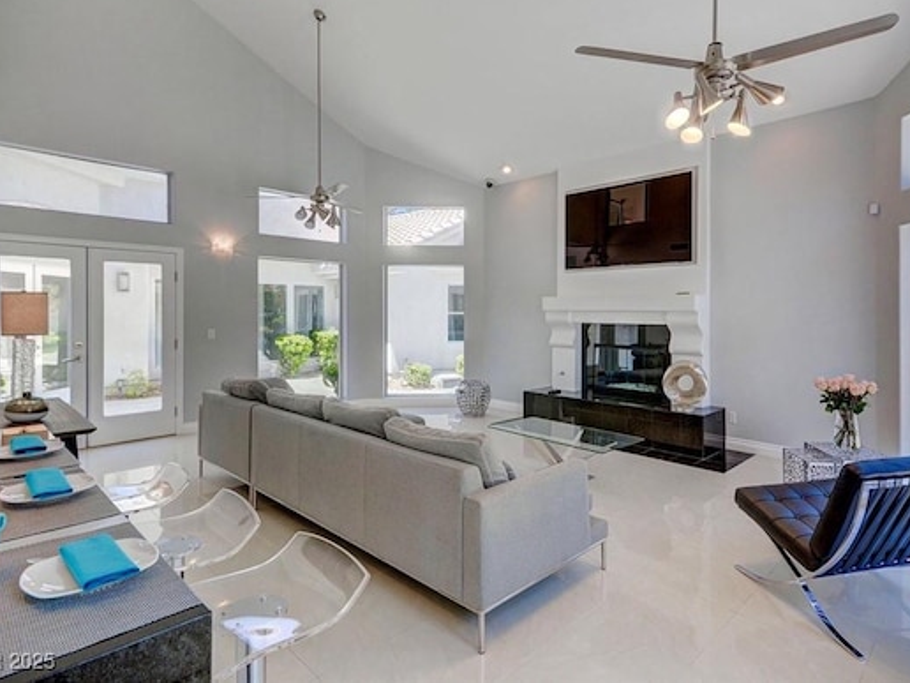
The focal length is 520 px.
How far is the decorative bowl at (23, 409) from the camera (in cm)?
293.8
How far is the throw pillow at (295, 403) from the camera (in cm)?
341.3
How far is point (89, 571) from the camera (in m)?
1.03
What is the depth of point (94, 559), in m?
1.04
